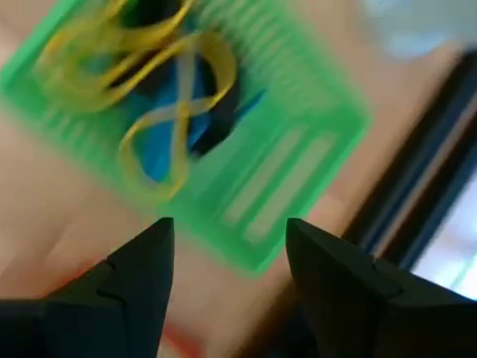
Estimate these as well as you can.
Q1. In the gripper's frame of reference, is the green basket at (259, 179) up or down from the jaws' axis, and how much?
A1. 2.0 centimetres down

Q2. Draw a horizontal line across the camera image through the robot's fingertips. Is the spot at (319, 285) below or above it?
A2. below

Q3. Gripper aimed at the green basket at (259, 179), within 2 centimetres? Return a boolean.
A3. false

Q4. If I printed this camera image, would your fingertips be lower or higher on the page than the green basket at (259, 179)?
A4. lower

